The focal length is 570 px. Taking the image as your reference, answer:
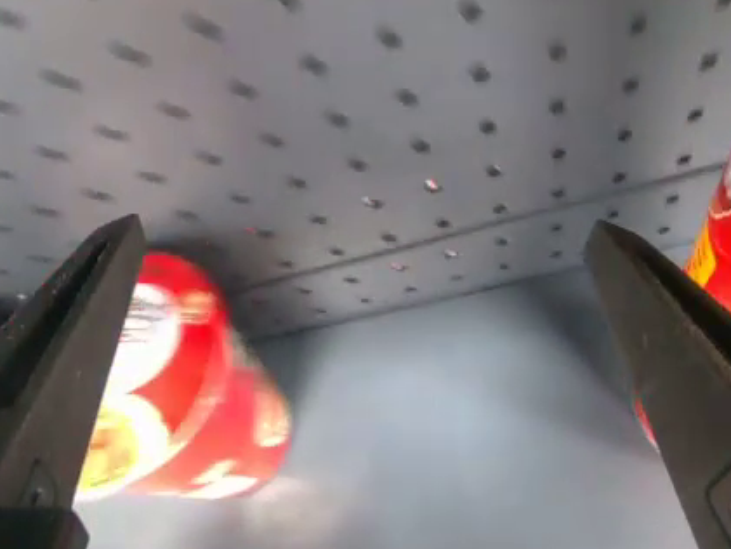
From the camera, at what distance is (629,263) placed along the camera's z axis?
0.110 m

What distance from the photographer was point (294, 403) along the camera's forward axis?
11.82 inches

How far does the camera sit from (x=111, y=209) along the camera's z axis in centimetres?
22.2

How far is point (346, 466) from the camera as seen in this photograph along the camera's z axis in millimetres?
277

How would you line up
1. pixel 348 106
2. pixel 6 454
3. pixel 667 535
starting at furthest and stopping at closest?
1. pixel 667 535
2. pixel 348 106
3. pixel 6 454

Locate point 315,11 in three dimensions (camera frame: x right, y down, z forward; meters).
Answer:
(-0.015, -0.077, 0.164)

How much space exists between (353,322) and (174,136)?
15.4 centimetres

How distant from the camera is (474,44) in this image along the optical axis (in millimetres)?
181

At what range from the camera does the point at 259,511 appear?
0.276m

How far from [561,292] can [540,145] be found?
9.7 cm

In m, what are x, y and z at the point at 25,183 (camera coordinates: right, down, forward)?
(-0.129, -0.035, 0.204)

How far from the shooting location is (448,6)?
0.169 metres

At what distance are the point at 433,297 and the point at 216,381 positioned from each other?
0.461 feet

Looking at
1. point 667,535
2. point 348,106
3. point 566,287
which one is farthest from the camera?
point 566,287

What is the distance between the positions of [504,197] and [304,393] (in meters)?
0.144

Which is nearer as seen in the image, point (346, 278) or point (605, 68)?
point (605, 68)

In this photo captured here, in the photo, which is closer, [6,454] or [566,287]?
[6,454]

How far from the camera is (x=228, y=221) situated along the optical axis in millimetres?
237

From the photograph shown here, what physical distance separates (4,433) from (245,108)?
0.142 metres

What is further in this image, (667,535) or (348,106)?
(667,535)

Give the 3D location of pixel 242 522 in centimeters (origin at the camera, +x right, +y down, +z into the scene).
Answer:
(-6.1, 12.2, 27.6)

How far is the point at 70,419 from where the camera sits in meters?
0.088

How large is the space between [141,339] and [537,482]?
0.586 ft
